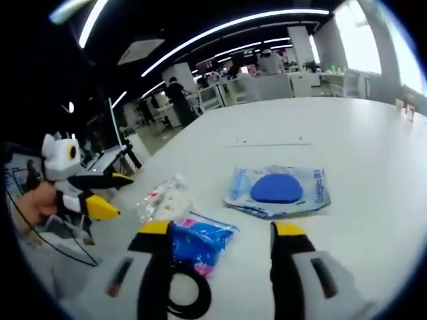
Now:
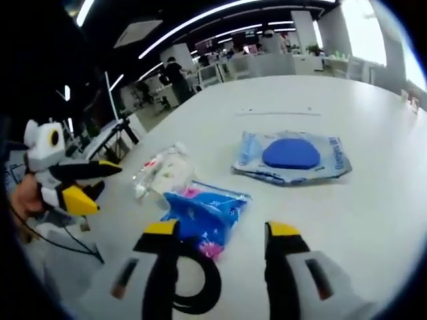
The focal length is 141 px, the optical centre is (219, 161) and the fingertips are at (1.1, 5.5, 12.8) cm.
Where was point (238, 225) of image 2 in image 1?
[225, 253]
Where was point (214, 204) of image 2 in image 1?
[207, 233]
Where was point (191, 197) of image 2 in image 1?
[188, 227]
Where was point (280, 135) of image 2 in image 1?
[268, 170]
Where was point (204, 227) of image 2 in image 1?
[198, 252]
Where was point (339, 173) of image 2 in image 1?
[318, 207]
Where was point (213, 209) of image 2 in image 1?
[206, 238]
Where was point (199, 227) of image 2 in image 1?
[194, 251]
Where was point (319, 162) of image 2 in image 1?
[301, 196]
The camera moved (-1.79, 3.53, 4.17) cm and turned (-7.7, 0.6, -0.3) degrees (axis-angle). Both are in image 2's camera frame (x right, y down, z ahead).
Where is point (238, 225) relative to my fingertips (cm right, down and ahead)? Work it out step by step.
In image 1: (225, 253)
Lens distortion: large, but it mostly cancels out here
Without the rotation = (225, 253) rotated by (7.7, -0.6, 0.3) degrees = (223, 228)
Disparity in x = 223 - 238 = -15 px
Pixels from centre = 223 - 219 = 4 px
Depth = (focal length × move right - pixels from centre × move ahead) / disparity = (141 × (-1.79) - 4 × 4.17) / (-15) = (-252.39 - 16.68) / (-15) = -269.07 / (-15) = 17.9 cm
Right of the camera ≈ 2.6 cm
Down from the camera ≈ 8.8 cm
Offset = (right, down, depth) - fingertips = (2.6, 8.8, 17.9) - (1.1, 5.5, 12.8) = (1.5, 3.3, 5.1) cm
Between the fingers? no
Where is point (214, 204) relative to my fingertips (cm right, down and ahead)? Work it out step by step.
In image 1: (207, 233)
Lens distortion: small
Without the rotation = (207, 233) rotated by (7.7, -0.6, 0.3) degrees = (206, 211)
Disparity in x = 206 - 214 = -8 px, too small to triangulate
Estimated depth ≈ 21.7 cm
Right of the camera ≈ -0.8 cm
Down from the camera ≈ 6.8 cm
Offset = (right, down, depth) - fingertips = (-0.8, 6.8, 21.7) - (1.1, 5.5, 12.8) = (-1.9, 1.3, 8.9) cm
Between the fingers? no
